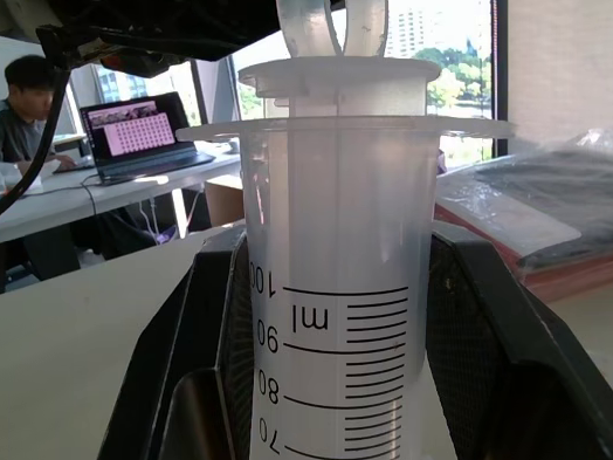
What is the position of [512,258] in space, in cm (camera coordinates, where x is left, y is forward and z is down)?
(-16.0, 36.5, 2.2)

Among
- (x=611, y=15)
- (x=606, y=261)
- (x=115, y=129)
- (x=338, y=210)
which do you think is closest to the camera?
(x=338, y=210)

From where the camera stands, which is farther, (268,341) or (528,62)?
(528,62)

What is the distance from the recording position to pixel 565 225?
394 millimetres

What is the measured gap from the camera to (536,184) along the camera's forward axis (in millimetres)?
474

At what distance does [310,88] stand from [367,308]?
0.038 m

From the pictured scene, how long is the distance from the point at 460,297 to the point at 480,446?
0.022m

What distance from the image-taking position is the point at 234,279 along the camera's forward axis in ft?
0.254

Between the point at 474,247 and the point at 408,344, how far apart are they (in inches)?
0.82

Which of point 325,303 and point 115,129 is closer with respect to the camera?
point 325,303

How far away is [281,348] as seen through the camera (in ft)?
0.272

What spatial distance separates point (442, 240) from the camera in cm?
8.3

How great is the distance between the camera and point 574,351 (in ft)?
0.211

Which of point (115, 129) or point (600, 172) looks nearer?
point (600, 172)

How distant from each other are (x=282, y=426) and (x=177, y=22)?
0.319 ft

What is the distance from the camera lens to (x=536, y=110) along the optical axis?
89.8 cm

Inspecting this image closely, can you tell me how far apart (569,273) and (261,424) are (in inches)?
14.33

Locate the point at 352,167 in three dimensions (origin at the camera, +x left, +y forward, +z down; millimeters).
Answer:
(-7, 74, -10)

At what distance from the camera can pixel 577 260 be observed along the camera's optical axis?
14.62 inches

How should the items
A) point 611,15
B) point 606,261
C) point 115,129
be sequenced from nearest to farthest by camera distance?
point 606,261
point 611,15
point 115,129

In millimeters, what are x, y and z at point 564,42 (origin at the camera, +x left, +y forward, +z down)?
(-454, 825, -331)

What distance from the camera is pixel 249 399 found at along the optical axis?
0.278ft

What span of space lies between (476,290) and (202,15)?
8.8cm
